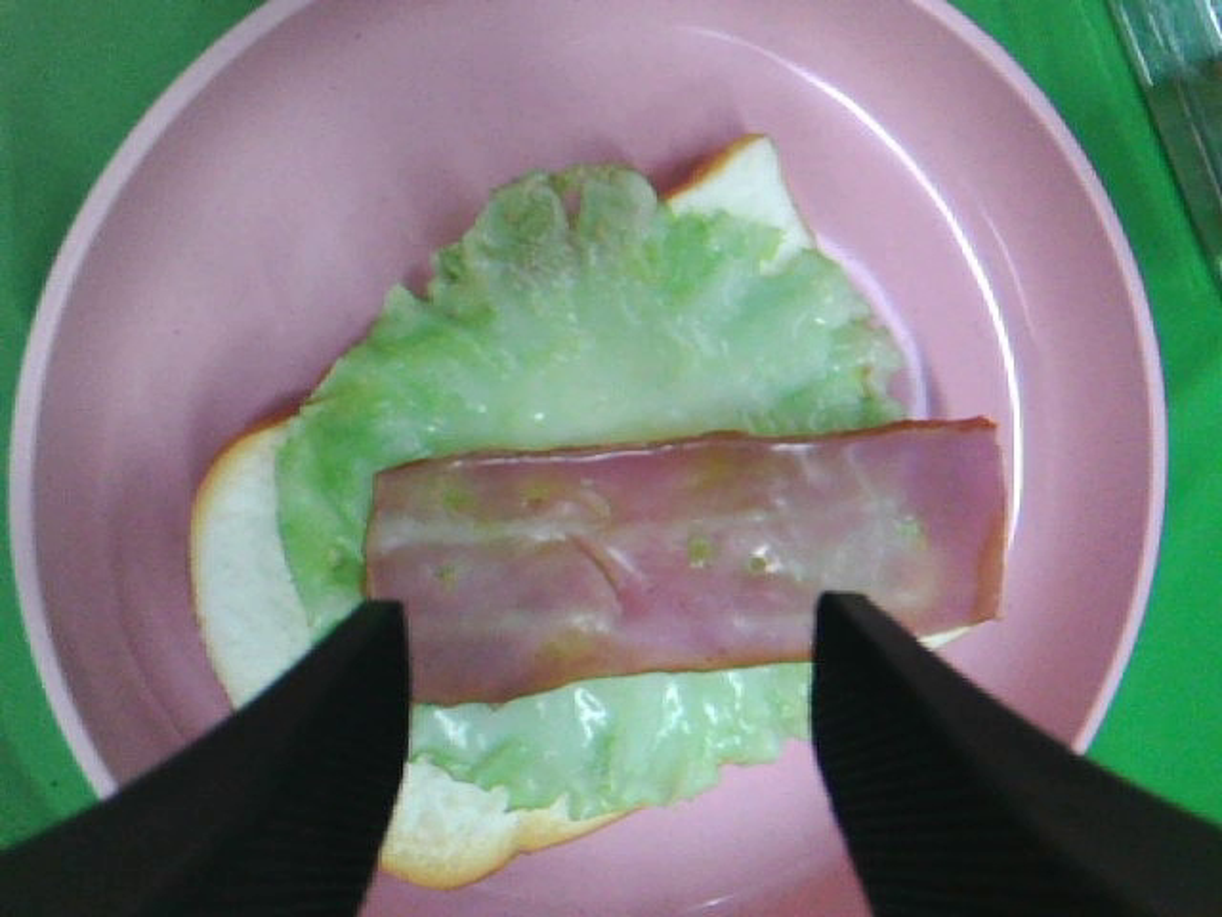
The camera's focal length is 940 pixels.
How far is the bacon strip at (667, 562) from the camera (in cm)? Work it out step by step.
Real size ~ 11.7 cm
Edges: (367, 587), (1000, 535)
Size in pixels = sqrt((1000 - 367)**2 + (587 - 535)**2) = 635 px
Depth = focal length * real size / size in pixels = 940 * 11.7 / 635 = 17.3 cm
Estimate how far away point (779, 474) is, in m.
0.17
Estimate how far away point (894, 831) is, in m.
0.10
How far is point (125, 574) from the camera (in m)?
0.17
